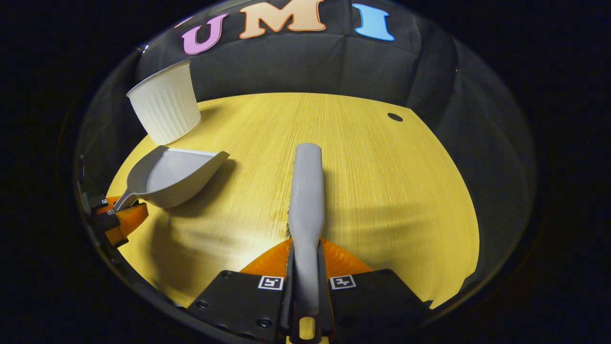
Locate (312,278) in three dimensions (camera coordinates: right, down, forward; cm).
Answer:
(0.5, 8.5, 8.8)

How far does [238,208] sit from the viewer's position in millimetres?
201

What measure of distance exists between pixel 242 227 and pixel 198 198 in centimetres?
10.1

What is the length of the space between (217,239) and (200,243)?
32 millimetres

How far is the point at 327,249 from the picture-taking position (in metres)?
0.116

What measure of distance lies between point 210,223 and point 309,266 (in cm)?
16.7

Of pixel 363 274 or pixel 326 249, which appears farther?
pixel 326 249

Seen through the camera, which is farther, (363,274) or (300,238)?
(300,238)

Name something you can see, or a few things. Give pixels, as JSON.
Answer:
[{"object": "desktop", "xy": [391, 191]}, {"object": "dustpan", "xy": [174, 174]}]

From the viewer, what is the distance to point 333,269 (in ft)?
0.285

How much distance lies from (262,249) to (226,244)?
5.2 centimetres

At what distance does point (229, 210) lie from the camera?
198mm

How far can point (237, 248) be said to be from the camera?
16.4cm

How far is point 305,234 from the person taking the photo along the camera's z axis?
0.367 feet

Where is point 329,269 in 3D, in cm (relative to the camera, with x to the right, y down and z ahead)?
(1.6, 7.4, 8.6)

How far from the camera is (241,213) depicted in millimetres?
196

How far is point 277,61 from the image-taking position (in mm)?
378
